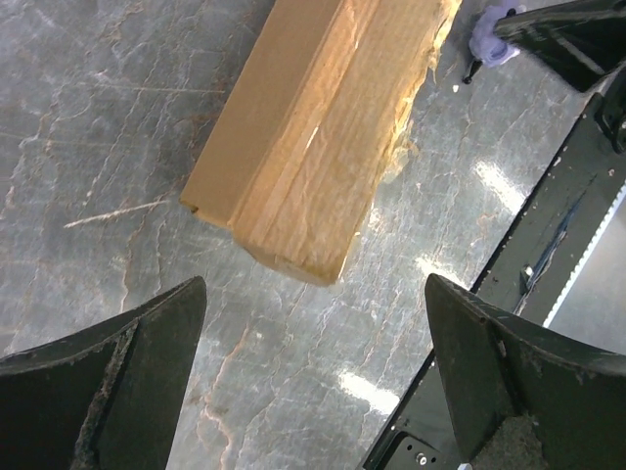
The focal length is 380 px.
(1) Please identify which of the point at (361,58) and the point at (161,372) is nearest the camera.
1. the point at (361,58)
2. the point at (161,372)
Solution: 2. the point at (161,372)
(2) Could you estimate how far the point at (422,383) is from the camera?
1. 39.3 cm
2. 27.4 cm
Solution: 1. 39.3 cm
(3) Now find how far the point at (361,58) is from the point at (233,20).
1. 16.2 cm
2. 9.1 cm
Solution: 1. 16.2 cm
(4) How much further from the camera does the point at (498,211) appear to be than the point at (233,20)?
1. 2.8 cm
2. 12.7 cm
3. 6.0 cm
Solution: 2. 12.7 cm
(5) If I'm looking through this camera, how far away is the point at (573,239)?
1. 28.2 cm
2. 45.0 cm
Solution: 2. 45.0 cm
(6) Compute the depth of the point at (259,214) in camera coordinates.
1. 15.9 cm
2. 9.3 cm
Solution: 1. 15.9 cm
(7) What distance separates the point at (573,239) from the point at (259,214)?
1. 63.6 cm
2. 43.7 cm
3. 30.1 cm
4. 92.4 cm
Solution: 2. 43.7 cm
